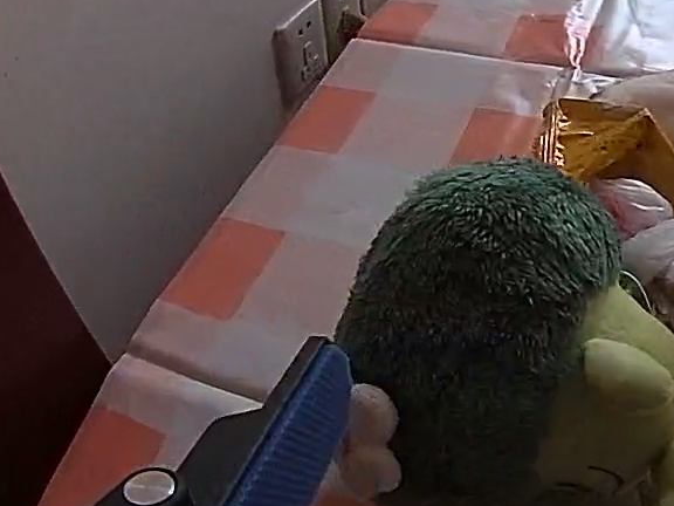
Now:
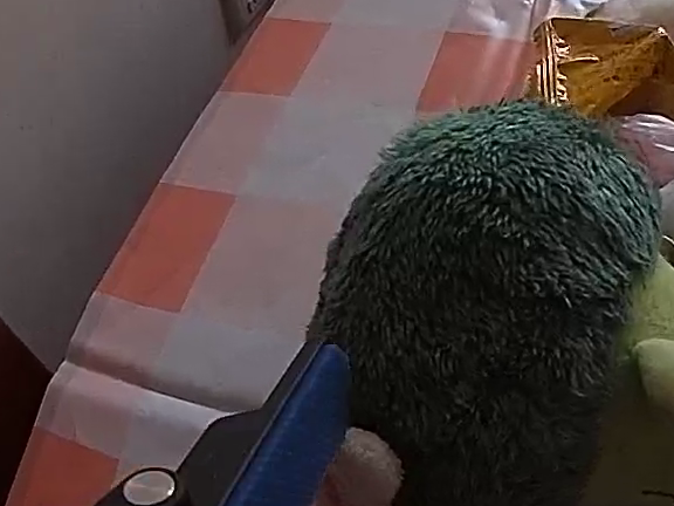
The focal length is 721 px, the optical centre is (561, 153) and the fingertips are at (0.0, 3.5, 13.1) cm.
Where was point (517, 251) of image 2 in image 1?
[496, 262]
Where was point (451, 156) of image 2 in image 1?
[454, 193]
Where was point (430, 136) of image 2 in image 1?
[441, 179]
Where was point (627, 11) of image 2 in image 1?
[621, 94]
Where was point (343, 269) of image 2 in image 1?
[368, 272]
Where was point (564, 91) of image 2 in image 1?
[560, 158]
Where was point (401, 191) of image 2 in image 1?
[416, 217]
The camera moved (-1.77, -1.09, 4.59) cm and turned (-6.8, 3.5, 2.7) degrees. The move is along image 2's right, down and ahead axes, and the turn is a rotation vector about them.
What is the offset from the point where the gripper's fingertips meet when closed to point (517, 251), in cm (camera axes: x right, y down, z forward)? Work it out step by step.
Match in image 1: (496, 262)
Lens distortion: small
Without the rotation = (496, 262) rotated by (6.8, -3.5, -2.7) degrees = (455, 180)
Disparity in y = 180 - 251 = -71 px
Pixels from centre = 180 - 153 = 27 px
Depth = (focal length * move down - pixels from centre * move ahead) / disparity = (721 * (-1.09) - 27 * 4.59) / (-71) = (-785.89 - 123.93) / (-71) = -909.82 / (-71) = 12.8 cm
Right of the camera = (x - centre x) * depth / focal length = (517 - 561) * 12.8 / 721 = -0.8 cm
Down from the camera = (y - centre y) * depth / focal length = (251 - 153) * 12.8 / 721 = 1.7 cm
From the fingertips = (right, down, depth) - fingertips = (-0.8, 1.7, 12.8) - (0.0, 3.5, 13.1) = (-0.8, -1.8, -0.3) cm
Would closing now pinch that exact spot? maybe
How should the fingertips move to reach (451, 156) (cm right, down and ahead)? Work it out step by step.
Match in image 1: (454, 193)
Lens distortion: small
Without the rotation = (454, 193) rotated by (6.8, -3.5, -2.7) degrees = (408, 113)
Disparity in x = 408 - 451 = -43 px
Pixels from centre = 408 - 561 = -153 px
Depth = (focal length * move right - pixels from centre * move ahead) / disparity = (721 * (-1.77) - (-153) * 4.59) / (-43) = (-1276.17 - (-702.27)) / (-43) = -573.9 / (-43) = 13.3 cm
Right of the camera = (x - centre x) * depth / focal length = (451 - 561) * 13.3 / 721 = -2.0 cm
Down from the camera = (y - centre y) * depth / focal length = (156 - 153) * 13.3 / 721 = 0.1 cm
From the fingertips = (right, down, depth) - fingertips = (-2.0, 0.1, 13.3) - (0.0, 3.5, 13.1) = (-2.0, -3.4, 0.2) cm
Would closing now pinch that exact spot? no
